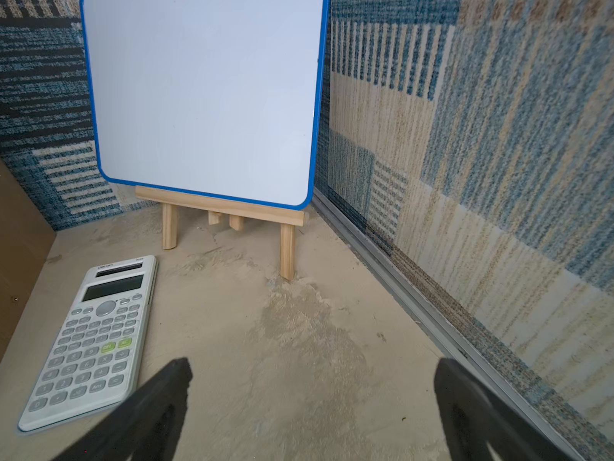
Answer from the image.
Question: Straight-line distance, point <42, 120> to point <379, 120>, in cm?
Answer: 47.8

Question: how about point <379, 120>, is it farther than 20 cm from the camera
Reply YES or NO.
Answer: YES

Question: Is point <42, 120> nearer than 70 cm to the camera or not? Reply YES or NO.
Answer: YES

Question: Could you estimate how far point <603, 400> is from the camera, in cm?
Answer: 20.1

